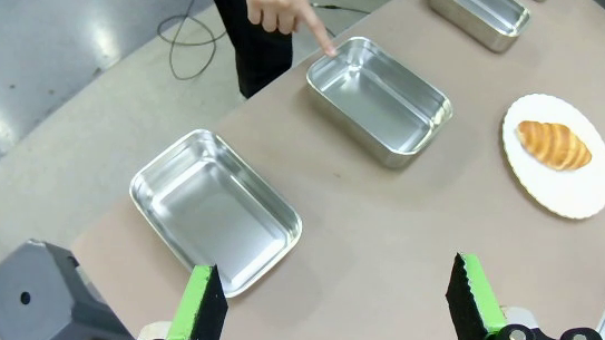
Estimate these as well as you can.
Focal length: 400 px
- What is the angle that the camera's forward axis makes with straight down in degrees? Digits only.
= 27
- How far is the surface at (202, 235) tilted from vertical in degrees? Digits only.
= 88
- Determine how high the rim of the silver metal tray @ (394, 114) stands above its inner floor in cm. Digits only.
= 5
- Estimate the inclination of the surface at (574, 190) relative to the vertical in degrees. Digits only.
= 85
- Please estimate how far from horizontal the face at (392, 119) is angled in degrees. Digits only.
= 1
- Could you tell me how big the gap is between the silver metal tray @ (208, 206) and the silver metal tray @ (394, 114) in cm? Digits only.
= 13
